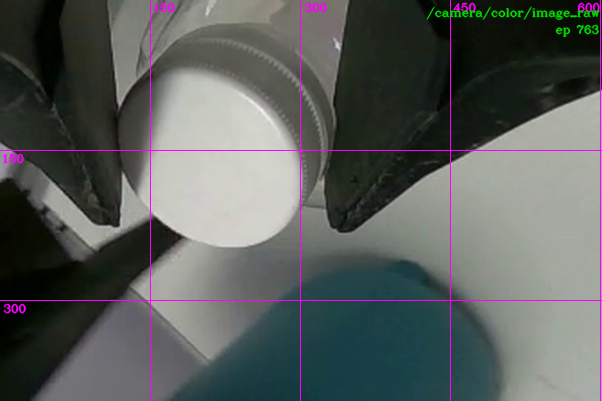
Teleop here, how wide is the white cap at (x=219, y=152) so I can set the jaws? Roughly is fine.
approx. 4 cm
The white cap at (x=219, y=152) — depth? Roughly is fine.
approx. 13 cm
